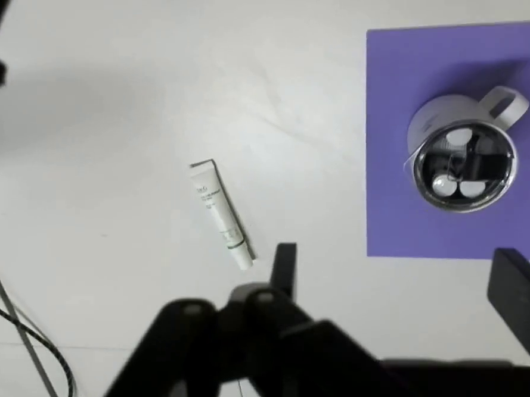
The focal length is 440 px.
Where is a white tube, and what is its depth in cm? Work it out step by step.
Position in the image: (203, 173)
Edges: (199, 163), (242, 269)
Apparent span = sqrt((242 - 199)**2 + (269 - 163)**2) = 114 px
Real span ~ 14.2 cm
Depth = focal length * real span / apparent span = 440 * 14.2 / 114 = 54.8 cm
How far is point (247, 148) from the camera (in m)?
0.49
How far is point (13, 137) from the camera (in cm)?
52.3
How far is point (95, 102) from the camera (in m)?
0.49
